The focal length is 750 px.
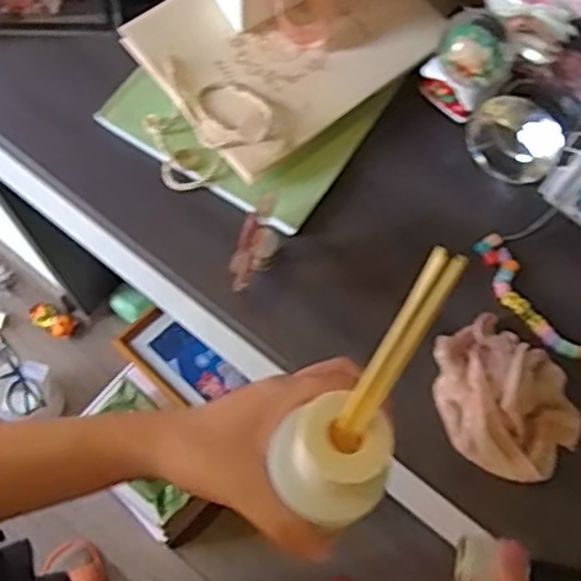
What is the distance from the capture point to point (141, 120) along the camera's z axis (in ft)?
2.120

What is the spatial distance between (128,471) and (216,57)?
387 mm

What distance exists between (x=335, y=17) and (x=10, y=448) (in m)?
0.464

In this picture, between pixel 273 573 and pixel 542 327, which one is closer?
pixel 542 327

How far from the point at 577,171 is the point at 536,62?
0.126 metres

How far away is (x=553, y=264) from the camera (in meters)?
0.627

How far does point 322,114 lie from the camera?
0.628 metres

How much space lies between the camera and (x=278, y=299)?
2.039 feet

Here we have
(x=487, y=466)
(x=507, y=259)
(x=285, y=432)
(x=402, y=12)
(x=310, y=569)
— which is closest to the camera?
(x=285, y=432)

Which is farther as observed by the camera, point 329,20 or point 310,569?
point 310,569

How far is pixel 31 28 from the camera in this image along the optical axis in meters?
0.684

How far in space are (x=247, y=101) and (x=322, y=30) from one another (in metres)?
0.105

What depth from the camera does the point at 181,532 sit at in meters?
1.262

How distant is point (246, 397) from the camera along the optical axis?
394 mm

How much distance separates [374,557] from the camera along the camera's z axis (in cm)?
122.8

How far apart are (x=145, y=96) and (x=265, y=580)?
0.889 meters

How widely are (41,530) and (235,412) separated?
1082 millimetres

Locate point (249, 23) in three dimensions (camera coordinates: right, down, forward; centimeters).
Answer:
(-3.5, -23.3, 64.6)

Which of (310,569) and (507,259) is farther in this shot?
(310,569)

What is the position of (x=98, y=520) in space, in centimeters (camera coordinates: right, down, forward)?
(-33.4, 40.0, 134.5)

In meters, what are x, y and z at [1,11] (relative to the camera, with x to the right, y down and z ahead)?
(-0.263, -0.254, 0.675)

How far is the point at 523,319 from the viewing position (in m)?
0.603

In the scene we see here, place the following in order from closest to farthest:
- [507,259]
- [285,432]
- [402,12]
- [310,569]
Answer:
[285,432] < [507,259] < [402,12] < [310,569]
